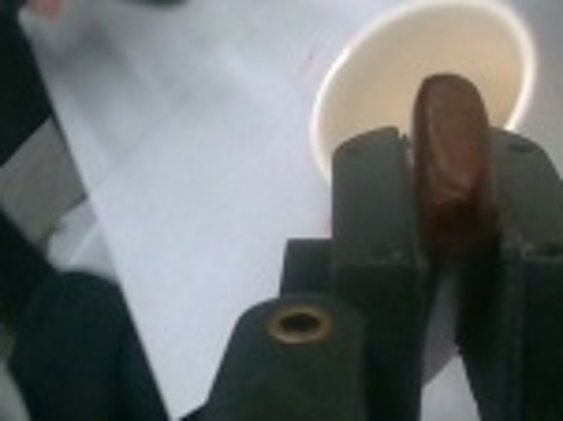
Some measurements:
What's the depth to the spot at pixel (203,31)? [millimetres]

388 mm

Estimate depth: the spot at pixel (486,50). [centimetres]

21.3 cm

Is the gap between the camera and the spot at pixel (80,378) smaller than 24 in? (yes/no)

yes

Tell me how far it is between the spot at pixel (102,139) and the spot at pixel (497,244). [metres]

0.332 m

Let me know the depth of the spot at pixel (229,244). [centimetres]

31.7 cm

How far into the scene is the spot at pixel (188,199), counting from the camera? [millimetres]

341 mm

